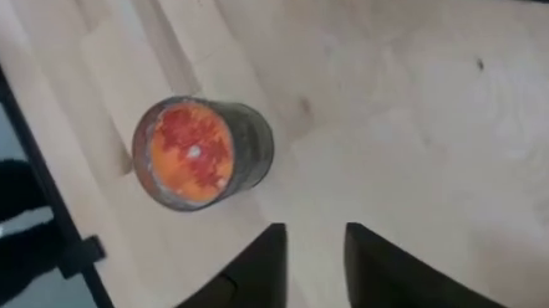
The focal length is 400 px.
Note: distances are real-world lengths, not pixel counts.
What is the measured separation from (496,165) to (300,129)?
149mm

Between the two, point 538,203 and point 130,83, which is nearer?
point 538,203

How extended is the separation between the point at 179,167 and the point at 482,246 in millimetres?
230

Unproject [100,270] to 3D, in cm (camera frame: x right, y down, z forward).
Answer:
(-17.6, 11.7, 39.8)

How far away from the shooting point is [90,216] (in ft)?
1.300

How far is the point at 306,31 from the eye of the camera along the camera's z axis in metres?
0.324

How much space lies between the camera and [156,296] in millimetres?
381

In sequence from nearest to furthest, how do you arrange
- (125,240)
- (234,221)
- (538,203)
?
(538,203) < (234,221) < (125,240)

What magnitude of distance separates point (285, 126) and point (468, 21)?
155 millimetres

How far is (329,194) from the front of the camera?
328 mm

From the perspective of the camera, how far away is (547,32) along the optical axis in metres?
0.278

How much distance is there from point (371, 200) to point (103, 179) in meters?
0.253

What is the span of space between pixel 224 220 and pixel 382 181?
0.461 ft

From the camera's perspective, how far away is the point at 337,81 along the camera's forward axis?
0.320 metres

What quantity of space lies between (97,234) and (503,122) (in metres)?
0.372

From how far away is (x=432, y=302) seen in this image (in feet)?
0.203

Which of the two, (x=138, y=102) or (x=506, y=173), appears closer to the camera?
(x=506, y=173)

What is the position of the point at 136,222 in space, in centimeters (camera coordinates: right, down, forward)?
(-13.2, 6.6, 38.2)

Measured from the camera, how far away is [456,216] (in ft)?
0.989

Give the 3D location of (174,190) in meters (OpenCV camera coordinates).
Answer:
(-0.068, 0.025, 0.272)

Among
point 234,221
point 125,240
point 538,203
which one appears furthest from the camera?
point 125,240

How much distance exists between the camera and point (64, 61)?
1.282ft

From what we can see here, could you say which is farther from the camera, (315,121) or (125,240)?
(125,240)
